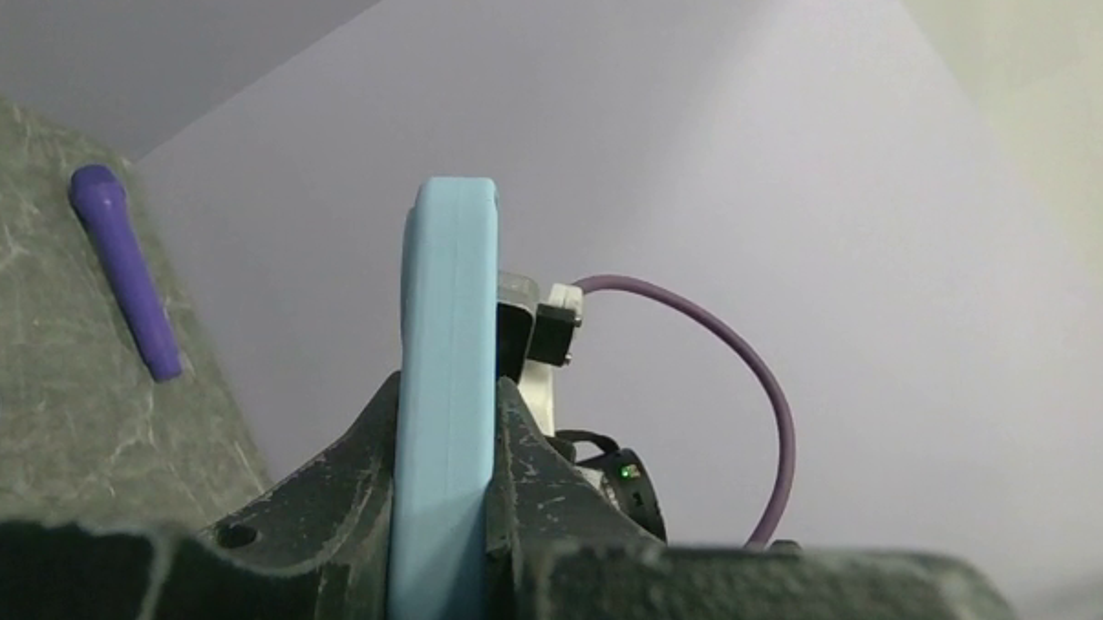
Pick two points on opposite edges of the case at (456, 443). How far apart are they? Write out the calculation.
Real size: about 1.2 cm
Opposite edges: (396, 441), (493, 445)
Apparent size = sqrt((493 - 396)^2 + (445 - 441)^2) = 97 px
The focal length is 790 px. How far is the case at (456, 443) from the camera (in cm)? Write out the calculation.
Depth = focal length * real size / apparent size = 790 * 1.2 / 97 = 9.8 cm
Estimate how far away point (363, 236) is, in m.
0.924
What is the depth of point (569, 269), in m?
0.890
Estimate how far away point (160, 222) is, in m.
0.974
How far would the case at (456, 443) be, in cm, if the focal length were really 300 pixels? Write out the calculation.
Depth = focal length * real size / apparent size = 300 * 1.2 / 97 = 3.7 cm
